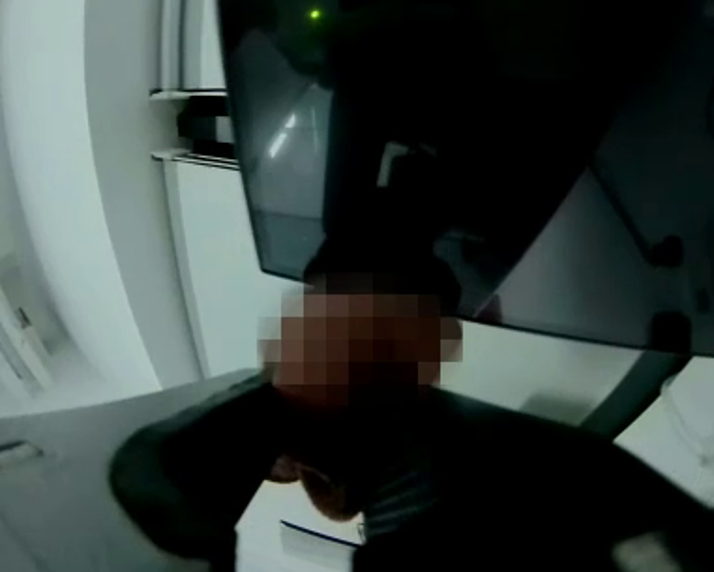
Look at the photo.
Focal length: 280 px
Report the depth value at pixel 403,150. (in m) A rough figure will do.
0.08 m or so.
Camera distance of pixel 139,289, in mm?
Maybe 619 mm.
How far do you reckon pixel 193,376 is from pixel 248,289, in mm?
Estimated: 568 mm.
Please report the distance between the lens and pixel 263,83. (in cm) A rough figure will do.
Depth: 6 cm.
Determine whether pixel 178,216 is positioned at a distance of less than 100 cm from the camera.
Yes
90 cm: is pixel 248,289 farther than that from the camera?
No
